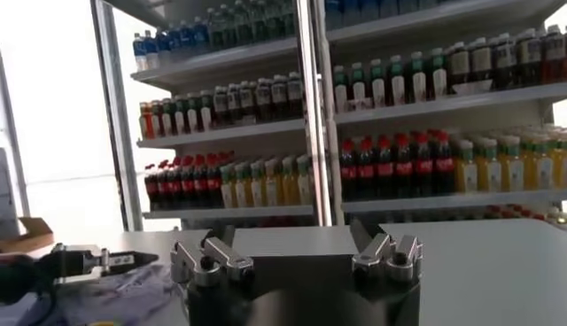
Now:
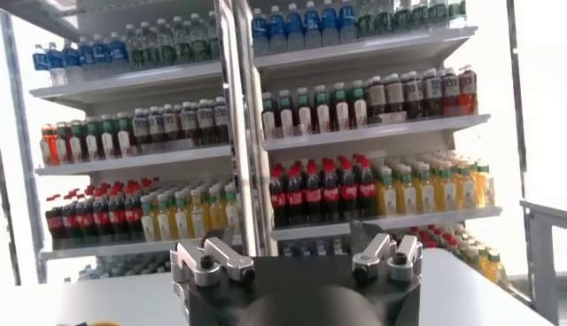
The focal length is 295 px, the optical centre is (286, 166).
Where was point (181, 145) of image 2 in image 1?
[256, 120]
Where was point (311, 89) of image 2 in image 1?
[385, 60]
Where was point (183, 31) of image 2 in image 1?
[258, 10]
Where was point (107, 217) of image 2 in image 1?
[192, 185]
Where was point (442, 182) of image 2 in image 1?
[535, 158]
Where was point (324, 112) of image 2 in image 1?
[399, 83]
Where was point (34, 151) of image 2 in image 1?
[133, 127]
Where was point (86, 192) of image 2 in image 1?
[174, 163]
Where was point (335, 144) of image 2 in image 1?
[410, 117]
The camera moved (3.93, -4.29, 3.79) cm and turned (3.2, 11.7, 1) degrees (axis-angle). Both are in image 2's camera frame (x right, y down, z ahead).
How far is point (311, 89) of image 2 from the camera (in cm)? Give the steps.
In image 1: (385, 60)
Lens distortion: small
Without the rotation = (385, 60) rotated by (-3.2, -11.7, -1) degrees = (319, 81)
Disparity in x = 319 − 311 = 8 px, too small to triangulate
Depth by eye ≈ 119.9 cm
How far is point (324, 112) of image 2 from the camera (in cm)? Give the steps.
In image 1: (399, 83)
Lens distortion: small
Without the rotation = (399, 83) rotated by (-3.2, -11.7, -1) degrees = (332, 103)
Disparity in y = 103 − 112 = -9 px, too small to triangulate
Depth by eye ≈ 116.4 cm
